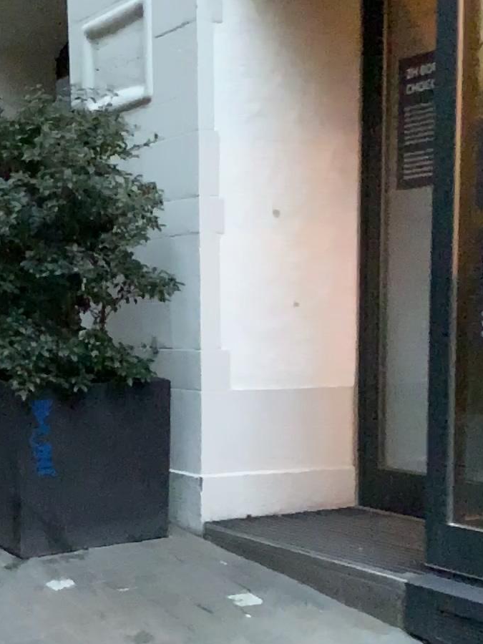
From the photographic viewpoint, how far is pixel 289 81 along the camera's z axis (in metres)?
4.39

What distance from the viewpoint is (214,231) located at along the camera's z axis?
4.27 meters

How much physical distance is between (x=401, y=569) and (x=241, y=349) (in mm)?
1199

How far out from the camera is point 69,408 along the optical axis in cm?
396

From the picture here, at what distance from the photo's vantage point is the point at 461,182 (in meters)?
3.22

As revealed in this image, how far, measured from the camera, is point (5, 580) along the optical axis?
3613 mm

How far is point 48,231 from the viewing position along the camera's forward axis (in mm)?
3960

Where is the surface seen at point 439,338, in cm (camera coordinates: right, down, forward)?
(56, 5, 323)

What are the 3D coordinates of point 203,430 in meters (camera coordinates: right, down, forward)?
(-0.14, 0.40, 4.24)

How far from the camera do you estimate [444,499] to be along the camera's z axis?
128 inches

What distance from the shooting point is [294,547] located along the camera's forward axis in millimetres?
3825

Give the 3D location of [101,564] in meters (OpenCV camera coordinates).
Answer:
(-0.48, 0.83, 3.81)

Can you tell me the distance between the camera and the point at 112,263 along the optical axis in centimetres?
392
